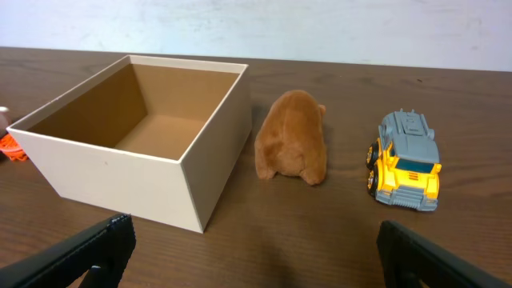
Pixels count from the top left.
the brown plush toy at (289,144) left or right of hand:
right
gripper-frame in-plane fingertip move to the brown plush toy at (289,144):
right: 3.7 centimetres, then down: 4.6 centimetres
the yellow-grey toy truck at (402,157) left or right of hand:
right
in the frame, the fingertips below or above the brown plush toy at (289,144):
below
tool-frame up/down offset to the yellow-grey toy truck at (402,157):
down: 4.2 centimetres
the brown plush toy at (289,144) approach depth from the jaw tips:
18.2 centimetres
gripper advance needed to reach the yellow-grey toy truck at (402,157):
14.5 centimetres
